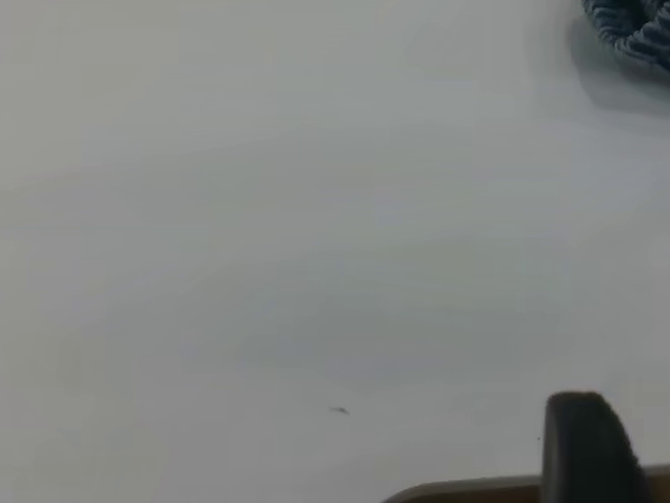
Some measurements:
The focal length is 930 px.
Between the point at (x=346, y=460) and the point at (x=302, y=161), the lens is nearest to the point at (x=346, y=460).
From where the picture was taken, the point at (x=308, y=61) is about 49.9 cm away.
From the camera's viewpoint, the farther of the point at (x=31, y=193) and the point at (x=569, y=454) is the point at (x=31, y=193).
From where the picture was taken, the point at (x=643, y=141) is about 45.2 cm away.
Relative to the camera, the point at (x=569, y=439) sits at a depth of 11.0 cm.
